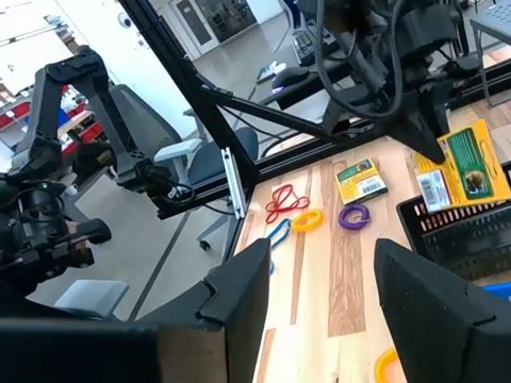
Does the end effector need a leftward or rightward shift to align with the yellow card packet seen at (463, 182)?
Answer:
right
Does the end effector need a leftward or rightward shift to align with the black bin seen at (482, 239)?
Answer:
right
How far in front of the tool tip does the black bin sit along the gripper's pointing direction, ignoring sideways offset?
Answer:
25.4 cm
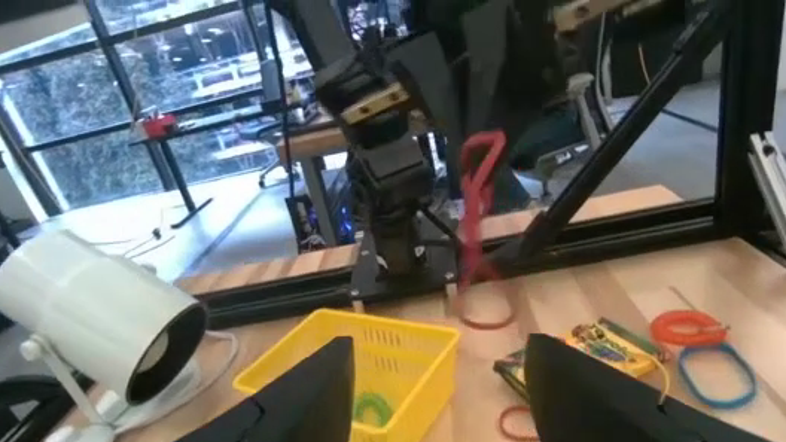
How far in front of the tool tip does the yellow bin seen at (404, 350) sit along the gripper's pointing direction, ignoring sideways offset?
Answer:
26.3 cm
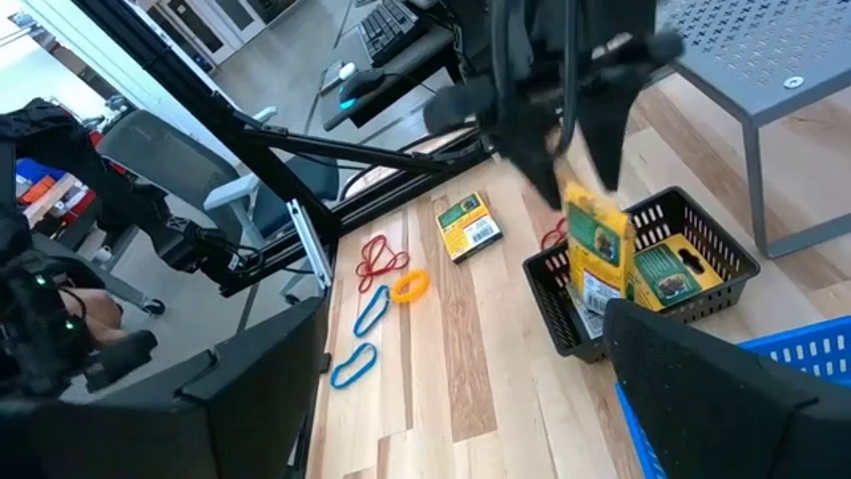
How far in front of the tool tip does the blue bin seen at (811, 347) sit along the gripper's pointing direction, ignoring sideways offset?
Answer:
13.4 cm
